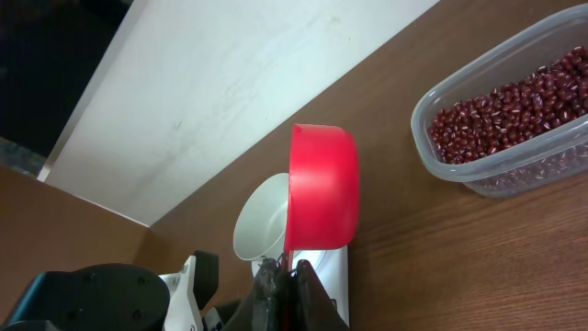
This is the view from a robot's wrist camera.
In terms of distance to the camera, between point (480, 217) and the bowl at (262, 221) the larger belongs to the bowl at (262, 221).
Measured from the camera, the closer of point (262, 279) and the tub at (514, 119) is point (262, 279).
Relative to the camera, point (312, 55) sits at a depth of 0.606 meters.
